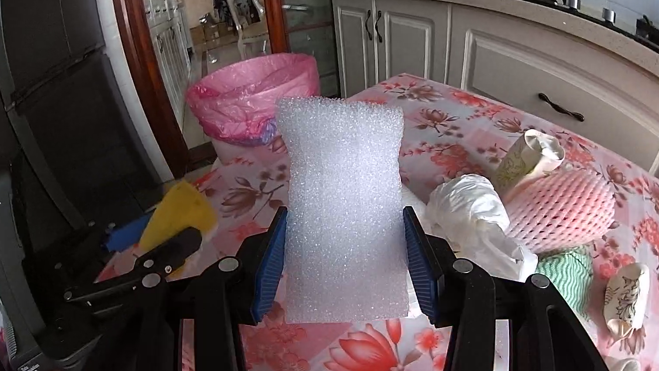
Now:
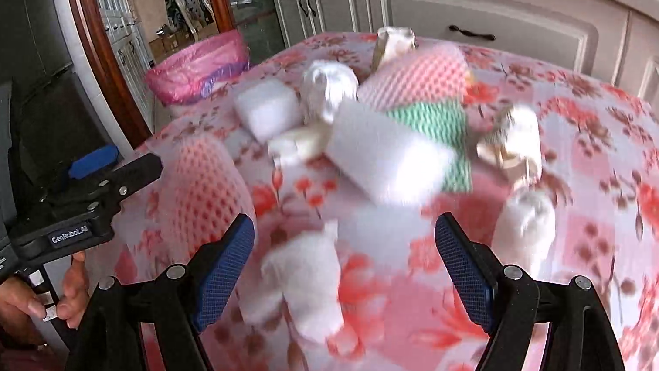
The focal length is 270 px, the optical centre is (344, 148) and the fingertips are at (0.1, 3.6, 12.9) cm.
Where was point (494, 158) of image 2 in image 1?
[618, 329]
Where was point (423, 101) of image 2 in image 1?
[569, 244]
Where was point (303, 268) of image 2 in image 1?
out of view
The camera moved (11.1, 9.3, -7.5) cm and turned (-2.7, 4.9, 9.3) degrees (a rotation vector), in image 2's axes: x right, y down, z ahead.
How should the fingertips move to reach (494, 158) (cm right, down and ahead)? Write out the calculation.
In image 1: (618, 329)
Lens distortion: too large to triangulate
Depth ≈ 18.3 cm
Right of the camera ≈ 11.4 cm
Down from the camera ≈ 0.8 cm
From the fingertips = (right, down, depth) − fingertips = (11.4, 0.8, 18.3) − (0.1, 3.6, 12.9) = (11.3, -2.8, 5.4) cm
Between the fingers? no
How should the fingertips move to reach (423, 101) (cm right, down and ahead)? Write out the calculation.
In image 1: (569, 244)
Lens distortion: too large to triangulate
Depth ≈ 25.2 cm
Right of the camera ≈ 7.6 cm
Down from the camera ≈ -4.6 cm
From the fingertips = (right, down, depth) − fingertips = (7.6, -4.6, 25.2) − (0.1, 3.6, 12.9) = (7.5, -8.2, 12.3) cm
Between the fingers? no
